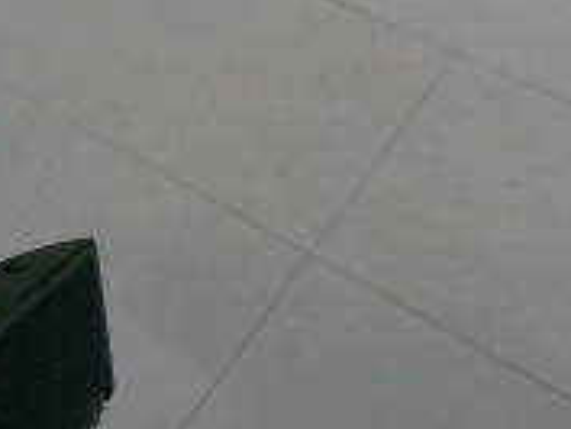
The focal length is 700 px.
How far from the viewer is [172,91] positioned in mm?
251

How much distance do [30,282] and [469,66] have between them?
0.193 m

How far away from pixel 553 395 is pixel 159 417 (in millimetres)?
107

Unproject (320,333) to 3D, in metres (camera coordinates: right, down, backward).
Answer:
(0.011, 0.034, -0.200)

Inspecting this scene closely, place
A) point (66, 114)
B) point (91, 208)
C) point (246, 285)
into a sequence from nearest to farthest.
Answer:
point (246, 285) → point (91, 208) → point (66, 114)

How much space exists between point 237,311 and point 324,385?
3.4cm

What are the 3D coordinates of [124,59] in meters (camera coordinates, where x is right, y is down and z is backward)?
(-0.056, -0.055, -0.261)

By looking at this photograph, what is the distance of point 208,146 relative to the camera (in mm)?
238

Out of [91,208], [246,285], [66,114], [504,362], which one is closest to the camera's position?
[504,362]

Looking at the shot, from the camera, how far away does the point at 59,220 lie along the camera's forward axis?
0.231m

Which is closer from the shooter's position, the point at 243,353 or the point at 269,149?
the point at 243,353

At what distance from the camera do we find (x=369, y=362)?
195 millimetres

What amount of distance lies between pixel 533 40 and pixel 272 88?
9.5 centimetres

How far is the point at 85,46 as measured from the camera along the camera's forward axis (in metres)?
0.267

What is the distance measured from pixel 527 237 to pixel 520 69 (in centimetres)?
6.6

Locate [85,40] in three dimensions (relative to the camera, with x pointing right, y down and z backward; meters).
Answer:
(-0.071, -0.063, -0.268)

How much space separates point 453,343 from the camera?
193mm

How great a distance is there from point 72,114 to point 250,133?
0.062 metres

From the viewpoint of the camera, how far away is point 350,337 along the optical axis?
0.199m

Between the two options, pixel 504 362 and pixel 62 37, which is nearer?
pixel 504 362

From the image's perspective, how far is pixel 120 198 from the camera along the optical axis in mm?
232

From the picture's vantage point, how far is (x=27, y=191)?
23.8cm

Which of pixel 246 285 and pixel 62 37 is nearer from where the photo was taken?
pixel 246 285
